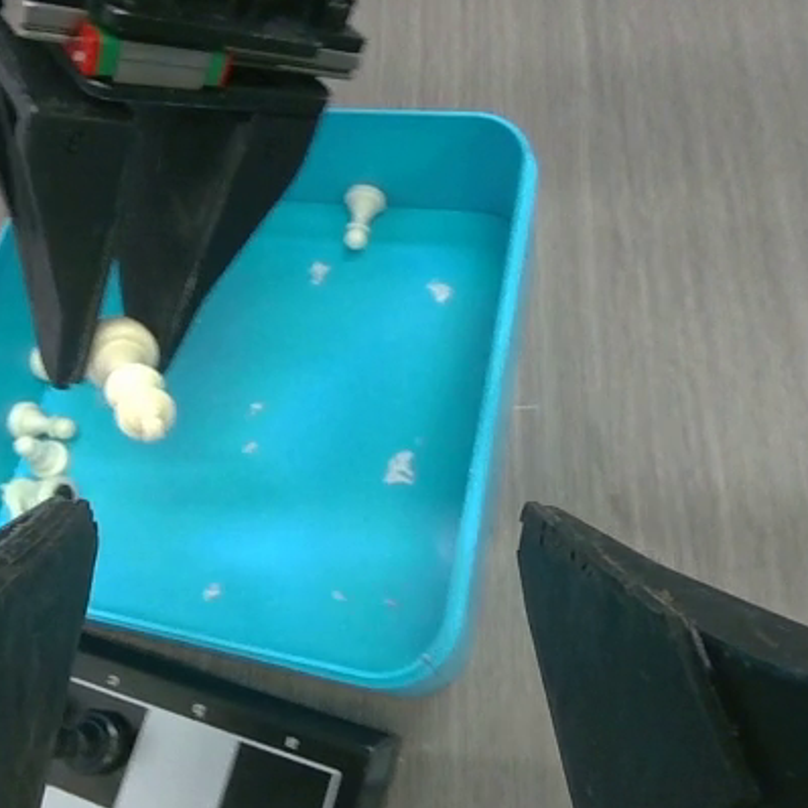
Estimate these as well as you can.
Viewed from the camera, which direction does the white pawn @ (366, 202) move if it trades places with the small pawn @ (27, 421): right or left?
Left.
To tow the small pawn @ (27, 421) closer to the centre of the photo, which side of it should the rope be tied to, left or right?
Right.
Plotting raw top-origin pixel (x, y) centers on a standard y-up chart, which point sits nearer the chart's top, the small pawn @ (27, 421) or the white pawn @ (366, 202)?
The small pawn.
